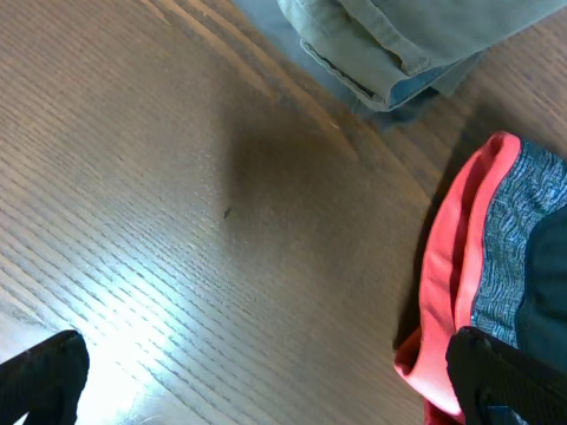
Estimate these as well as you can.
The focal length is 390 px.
dist the spot at pixel (x=80, y=157) to the spot at pixel (x=415, y=237), in inches? 8.0
Give the depth of the spot at pixel (x=414, y=123) relative to the camera. (Unit: inches) 9.4
I want to know how far the spot at pixel (x=415, y=237) is from the camera. (Unit: inches) 9.5
